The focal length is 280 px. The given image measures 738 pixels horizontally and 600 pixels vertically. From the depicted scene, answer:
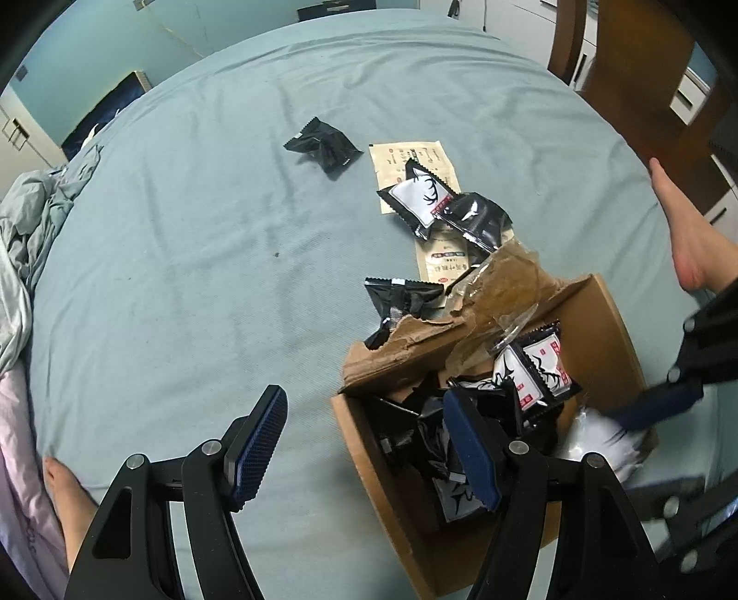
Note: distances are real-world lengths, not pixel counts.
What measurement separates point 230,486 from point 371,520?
15.0cm

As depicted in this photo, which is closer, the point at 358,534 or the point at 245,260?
the point at 358,534

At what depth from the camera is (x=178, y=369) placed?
0.204 metres

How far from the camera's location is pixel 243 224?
24.2 cm

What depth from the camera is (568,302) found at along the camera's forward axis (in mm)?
159

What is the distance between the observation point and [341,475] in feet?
0.579

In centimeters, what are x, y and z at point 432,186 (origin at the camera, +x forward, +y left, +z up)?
(20.6, -5.2, 10.2)

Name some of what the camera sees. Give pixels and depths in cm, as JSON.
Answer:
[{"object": "bed sheet", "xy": [193, 258], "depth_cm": 23.5}, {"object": "cardboard box", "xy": [599, 333], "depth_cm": 13.7}, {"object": "loose packet", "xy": [322, 147], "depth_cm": 23.7}, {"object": "paper sachet", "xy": [390, 163], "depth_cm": 25.1}]

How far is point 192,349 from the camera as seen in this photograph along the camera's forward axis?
20.8 cm

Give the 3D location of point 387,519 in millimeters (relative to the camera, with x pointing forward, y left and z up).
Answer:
(106, -9, -95)

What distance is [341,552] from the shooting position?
15.7cm

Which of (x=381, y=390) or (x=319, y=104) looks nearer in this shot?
(x=381, y=390)

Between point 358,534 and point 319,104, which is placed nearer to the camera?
point 358,534

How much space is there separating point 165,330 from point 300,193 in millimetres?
182

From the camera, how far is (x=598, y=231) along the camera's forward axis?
22.0cm

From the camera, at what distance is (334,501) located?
0.171m

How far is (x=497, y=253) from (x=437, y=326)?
4.4 cm

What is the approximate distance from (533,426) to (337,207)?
0.754 ft
